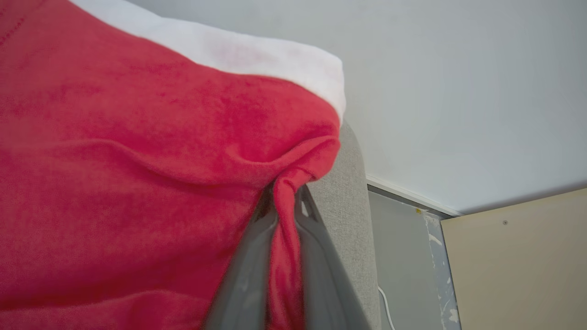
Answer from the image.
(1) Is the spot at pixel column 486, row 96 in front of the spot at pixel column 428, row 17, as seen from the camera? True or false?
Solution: false
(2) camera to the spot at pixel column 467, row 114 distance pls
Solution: 397 mm
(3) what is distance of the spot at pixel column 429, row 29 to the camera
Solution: 286 mm
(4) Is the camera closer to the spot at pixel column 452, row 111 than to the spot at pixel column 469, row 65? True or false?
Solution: false
